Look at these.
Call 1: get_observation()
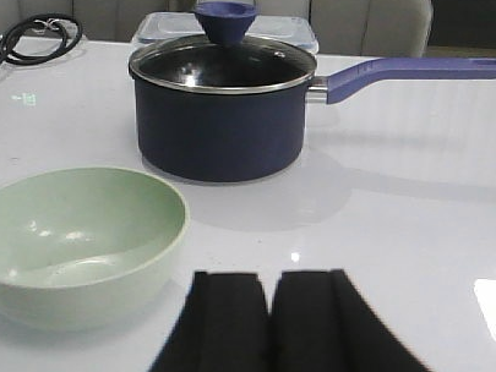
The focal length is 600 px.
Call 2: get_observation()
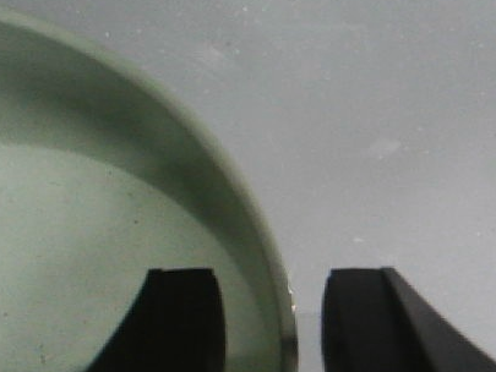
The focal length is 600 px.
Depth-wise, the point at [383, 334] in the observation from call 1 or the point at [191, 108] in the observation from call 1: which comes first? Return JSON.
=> {"value": "point at [383, 334] in the observation from call 1"}
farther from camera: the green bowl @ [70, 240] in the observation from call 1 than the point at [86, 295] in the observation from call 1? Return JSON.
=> {"value": true}
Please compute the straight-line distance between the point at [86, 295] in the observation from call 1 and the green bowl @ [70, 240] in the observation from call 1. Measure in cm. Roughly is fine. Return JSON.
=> {"value_cm": 14}
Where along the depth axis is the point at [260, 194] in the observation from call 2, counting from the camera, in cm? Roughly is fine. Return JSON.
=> {"value_cm": 17}
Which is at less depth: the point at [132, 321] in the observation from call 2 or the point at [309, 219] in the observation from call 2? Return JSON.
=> {"value": "point at [132, 321] in the observation from call 2"}
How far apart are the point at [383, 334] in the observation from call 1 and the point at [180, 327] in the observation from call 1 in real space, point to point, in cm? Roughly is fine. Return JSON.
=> {"value_cm": 3}
